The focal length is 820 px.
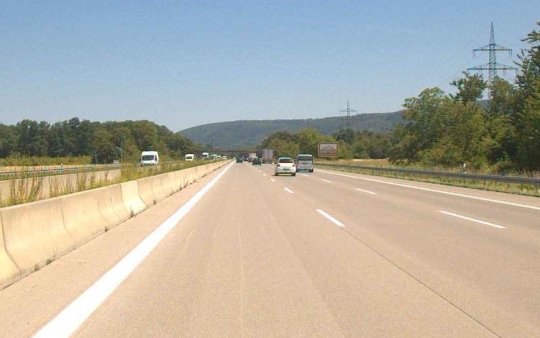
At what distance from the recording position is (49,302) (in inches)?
341

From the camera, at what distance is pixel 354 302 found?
28.7 ft

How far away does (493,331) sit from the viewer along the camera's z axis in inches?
291

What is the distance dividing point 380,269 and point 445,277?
3.51ft

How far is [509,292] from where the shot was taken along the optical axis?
9509mm

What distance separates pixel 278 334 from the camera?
7166mm

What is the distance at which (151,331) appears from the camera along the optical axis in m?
7.16

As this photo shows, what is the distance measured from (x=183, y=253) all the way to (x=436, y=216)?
415 inches

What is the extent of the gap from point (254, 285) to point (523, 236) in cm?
853

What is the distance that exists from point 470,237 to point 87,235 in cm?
730

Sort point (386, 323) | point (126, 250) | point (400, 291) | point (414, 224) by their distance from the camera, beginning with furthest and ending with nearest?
point (414, 224)
point (126, 250)
point (400, 291)
point (386, 323)

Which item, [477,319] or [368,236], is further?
[368,236]

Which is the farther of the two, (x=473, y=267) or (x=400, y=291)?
(x=473, y=267)

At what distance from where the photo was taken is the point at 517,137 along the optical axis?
70.3 meters

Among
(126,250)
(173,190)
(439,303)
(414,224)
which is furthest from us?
(173,190)

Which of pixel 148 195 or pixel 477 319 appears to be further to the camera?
pixel 148 195

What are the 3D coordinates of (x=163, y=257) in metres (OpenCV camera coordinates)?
(-1.64, 1.29, 12.60)

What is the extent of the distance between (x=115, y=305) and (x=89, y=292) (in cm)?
97

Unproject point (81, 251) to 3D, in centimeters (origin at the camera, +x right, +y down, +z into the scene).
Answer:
(-298, 126, 1297)

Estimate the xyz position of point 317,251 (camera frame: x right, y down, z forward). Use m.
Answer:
(0.78, 1.29, 13.39)

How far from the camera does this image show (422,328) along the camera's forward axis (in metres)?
7.45

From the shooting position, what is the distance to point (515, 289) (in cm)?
973

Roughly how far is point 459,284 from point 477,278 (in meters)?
0.58
